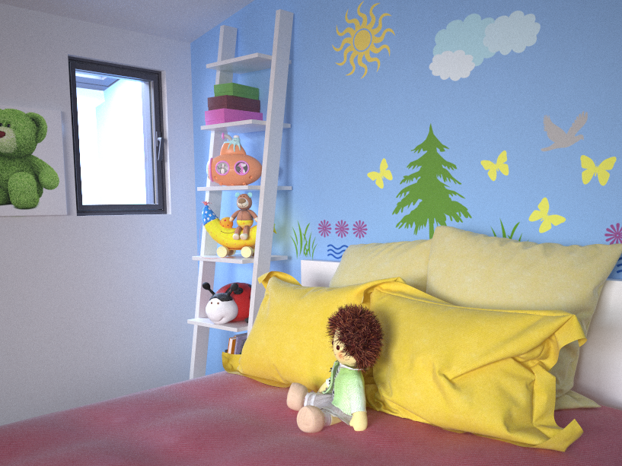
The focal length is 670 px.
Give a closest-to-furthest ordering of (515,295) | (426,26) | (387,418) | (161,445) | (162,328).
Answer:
(161,445) < (387,418) < (515,295) < (426,26) < (162,328)

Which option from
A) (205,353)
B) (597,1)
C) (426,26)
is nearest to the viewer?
(597,1)

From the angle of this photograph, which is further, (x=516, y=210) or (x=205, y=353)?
(x=205, y=353)

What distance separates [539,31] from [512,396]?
48.8 inches

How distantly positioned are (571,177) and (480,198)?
332 millimetres

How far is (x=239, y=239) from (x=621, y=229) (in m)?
1.53

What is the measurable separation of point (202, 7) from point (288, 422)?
6.75 ft

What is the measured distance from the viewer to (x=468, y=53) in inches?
94.3

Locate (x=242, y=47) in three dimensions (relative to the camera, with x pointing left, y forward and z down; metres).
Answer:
(0.31, 3.20, -0.85)

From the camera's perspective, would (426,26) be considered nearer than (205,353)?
Yes

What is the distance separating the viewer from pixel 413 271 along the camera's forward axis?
2228mm

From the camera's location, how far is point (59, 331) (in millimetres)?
2961

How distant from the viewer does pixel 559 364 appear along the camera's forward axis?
1.85 meters

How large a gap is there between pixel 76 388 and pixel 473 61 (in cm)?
217

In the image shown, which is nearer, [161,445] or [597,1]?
[161,445]

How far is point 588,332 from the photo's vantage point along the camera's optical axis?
2.04 meters

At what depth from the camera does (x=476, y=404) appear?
5.23ft

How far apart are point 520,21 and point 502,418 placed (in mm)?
1353

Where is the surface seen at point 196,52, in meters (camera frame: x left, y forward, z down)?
(0.57, 3.43, -0.89)

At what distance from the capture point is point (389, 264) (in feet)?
7.49

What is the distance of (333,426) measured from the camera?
67.5 inches

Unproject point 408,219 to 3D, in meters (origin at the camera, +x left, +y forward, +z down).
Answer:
(-0.37, 2.59, -0.05)

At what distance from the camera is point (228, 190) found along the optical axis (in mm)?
2989
